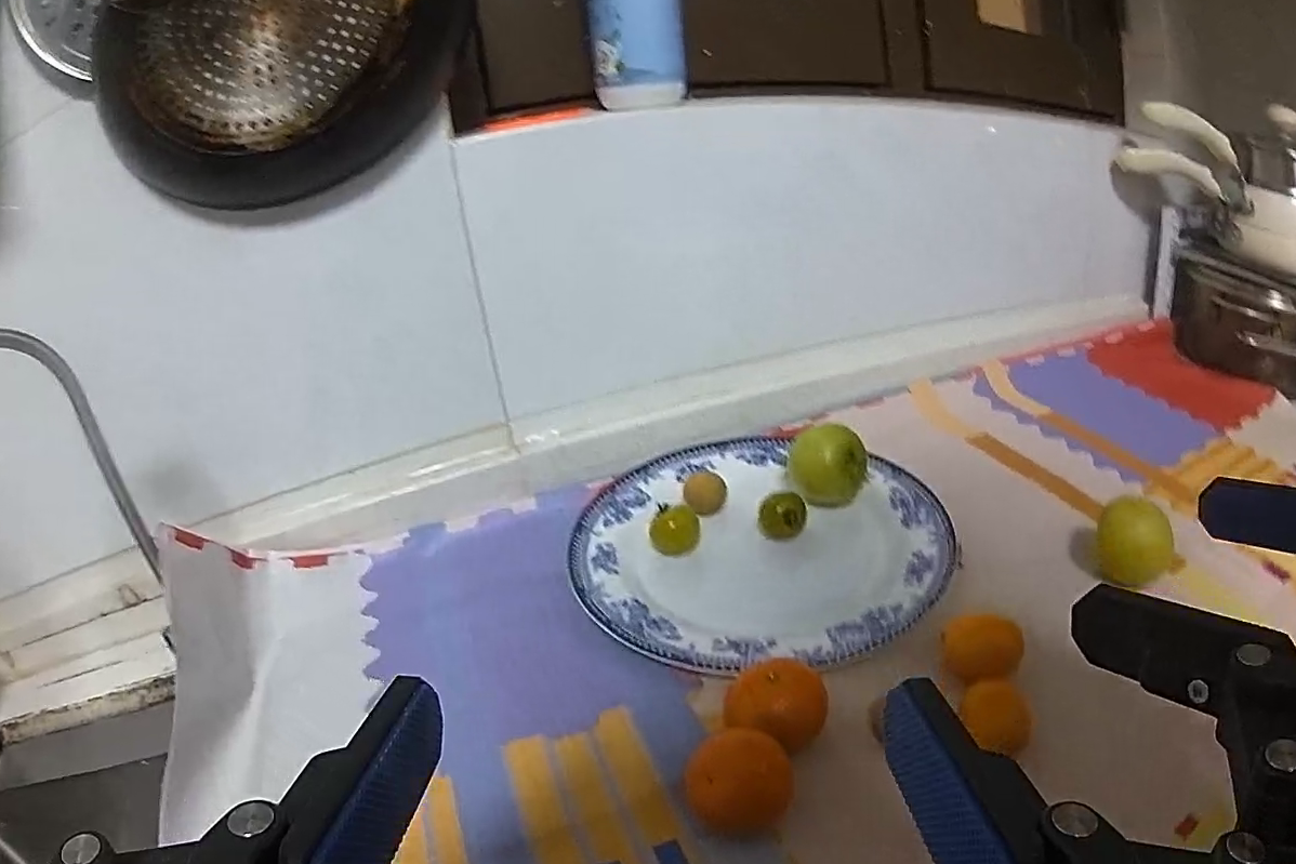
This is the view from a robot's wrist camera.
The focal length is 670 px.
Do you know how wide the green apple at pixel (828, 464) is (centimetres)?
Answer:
I'd estimate 5 centimetres.
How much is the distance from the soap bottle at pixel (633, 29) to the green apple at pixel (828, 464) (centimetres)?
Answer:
About 30 centimetres apart.
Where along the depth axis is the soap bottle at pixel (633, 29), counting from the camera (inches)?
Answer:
Roughly 13 inches from the viewpoint.
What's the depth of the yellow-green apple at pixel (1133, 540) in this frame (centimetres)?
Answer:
Estimated at 29 centimetres.
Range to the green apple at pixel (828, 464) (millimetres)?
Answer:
383 millimetres from the camera.
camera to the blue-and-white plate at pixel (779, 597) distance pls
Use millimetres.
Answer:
About 340 millimetres.
